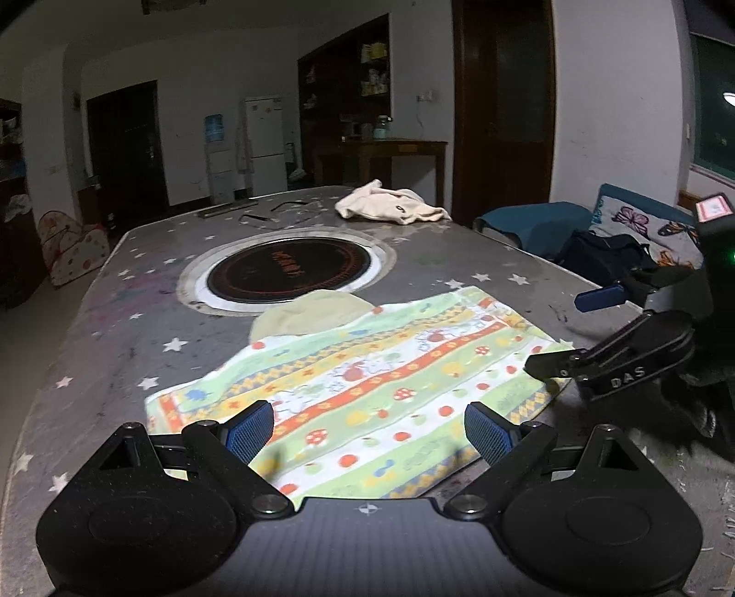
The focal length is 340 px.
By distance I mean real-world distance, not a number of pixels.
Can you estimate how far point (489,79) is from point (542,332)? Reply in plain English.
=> The distance separating point (542,332) and point (489,79) is roughly 103.8 inches.
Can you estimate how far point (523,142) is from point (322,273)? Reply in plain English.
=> The distance separating point (322,273) and point (523,142) is roughly 89.5 inches.
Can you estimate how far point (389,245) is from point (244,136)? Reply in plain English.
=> The distance separating point (244,136) and point (389,245) is roughly 173.4 inches.
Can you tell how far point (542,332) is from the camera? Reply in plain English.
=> The estimated depth of point (542,332) from the camera is 11.4 inches.
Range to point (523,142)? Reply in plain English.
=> The range from the camera to point (523,142) is 78.4 inches.
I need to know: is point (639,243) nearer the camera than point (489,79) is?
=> Yes
